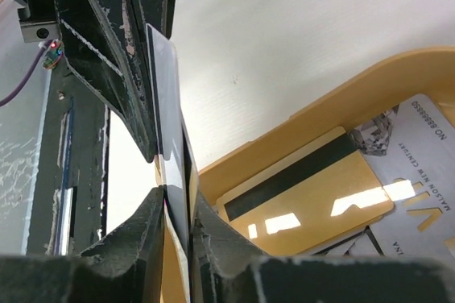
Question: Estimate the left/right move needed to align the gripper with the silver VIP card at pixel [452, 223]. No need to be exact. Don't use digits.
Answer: right: twelve centimetres

